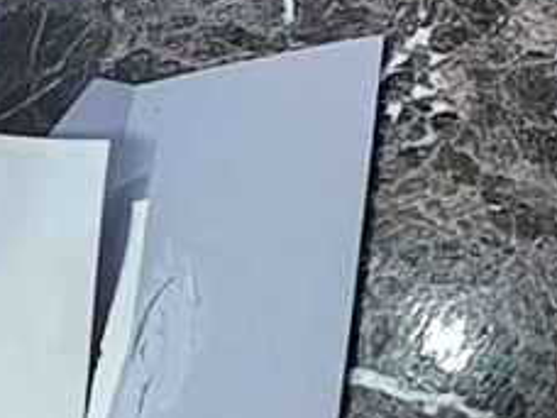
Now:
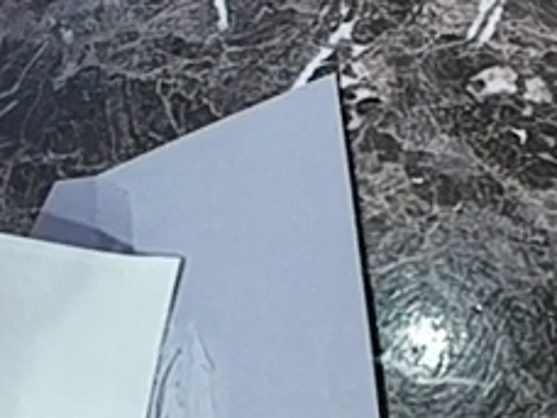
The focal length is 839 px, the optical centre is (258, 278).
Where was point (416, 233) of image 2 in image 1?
[490, 265]
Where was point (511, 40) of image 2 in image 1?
out of view
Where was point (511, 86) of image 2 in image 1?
out of view
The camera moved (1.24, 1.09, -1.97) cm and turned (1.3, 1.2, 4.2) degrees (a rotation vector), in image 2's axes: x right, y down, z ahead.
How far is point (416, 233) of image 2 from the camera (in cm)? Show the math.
Same point in image 1: (490, 265)
Lens distortion: too large to triangulate
Depth by eye ≈ 25.3 cm
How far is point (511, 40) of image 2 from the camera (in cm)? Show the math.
Same point in image 1: out of view, so can't triangulate
Depth by eye ≈ 25.9 cm
